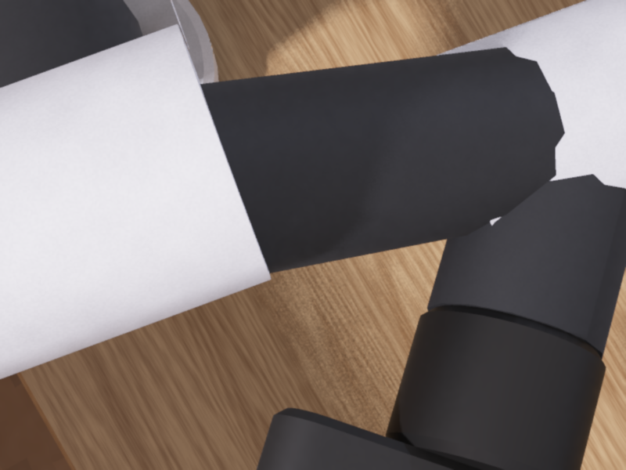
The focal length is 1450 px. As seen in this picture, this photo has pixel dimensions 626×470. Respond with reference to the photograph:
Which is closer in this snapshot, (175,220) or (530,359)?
(175,220)

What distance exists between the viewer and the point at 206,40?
59.1 centimetres

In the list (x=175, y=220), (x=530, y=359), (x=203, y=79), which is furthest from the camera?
(x=203, y=79)

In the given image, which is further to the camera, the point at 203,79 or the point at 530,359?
the point at 203,79

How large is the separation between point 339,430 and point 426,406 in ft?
0.09

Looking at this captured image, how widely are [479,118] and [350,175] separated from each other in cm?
4.5

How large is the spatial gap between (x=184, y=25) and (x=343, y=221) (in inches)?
8.68

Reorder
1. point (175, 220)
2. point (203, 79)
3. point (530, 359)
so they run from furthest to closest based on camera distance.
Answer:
point (203, 79) → point (530, 359) → point (175, 220)

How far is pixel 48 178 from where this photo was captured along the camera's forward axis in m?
0.35

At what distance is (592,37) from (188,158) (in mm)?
146

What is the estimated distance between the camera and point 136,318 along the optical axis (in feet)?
1.22

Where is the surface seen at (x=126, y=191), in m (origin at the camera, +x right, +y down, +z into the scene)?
(-0.045, -0.010, 0.347)

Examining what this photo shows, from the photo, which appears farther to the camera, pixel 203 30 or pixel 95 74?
pixel 203 30

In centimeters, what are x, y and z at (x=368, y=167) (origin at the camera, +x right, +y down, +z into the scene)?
(1.5, -1.8, 39.1)

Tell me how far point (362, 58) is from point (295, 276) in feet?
0.32

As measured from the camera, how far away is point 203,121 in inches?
13.71

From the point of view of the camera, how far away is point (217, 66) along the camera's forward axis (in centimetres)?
61.7

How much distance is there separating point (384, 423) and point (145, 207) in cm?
28.4

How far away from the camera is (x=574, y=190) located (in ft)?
1.39

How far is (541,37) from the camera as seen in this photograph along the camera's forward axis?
1.429 feet

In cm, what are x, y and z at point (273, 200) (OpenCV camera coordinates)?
(-1.0, -0.9, 37.9)

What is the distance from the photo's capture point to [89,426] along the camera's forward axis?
609mm

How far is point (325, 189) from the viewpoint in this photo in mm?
386
